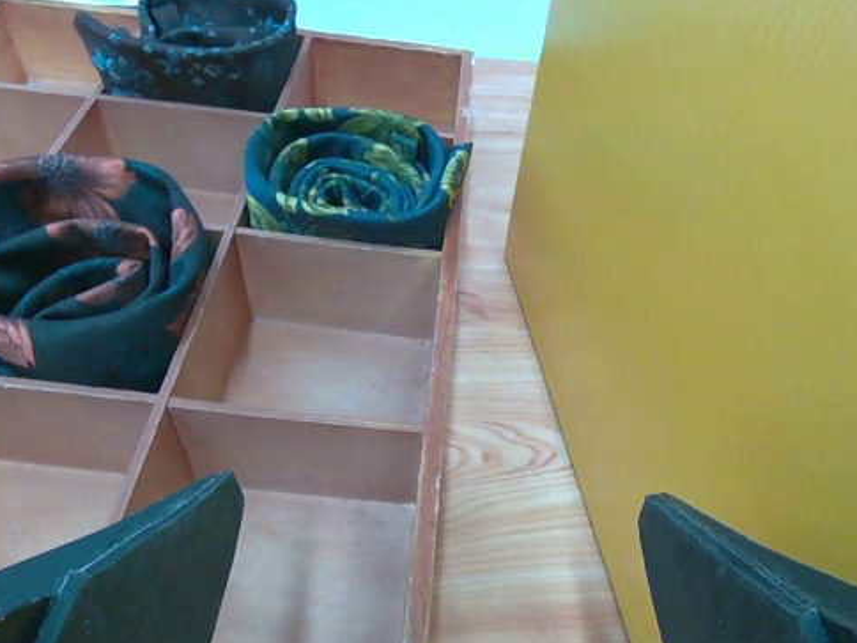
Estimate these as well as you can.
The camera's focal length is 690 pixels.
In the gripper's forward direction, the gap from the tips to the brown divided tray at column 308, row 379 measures 109 mm.
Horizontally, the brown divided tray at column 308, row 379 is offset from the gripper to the left.
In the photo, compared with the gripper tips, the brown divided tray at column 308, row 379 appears higher.
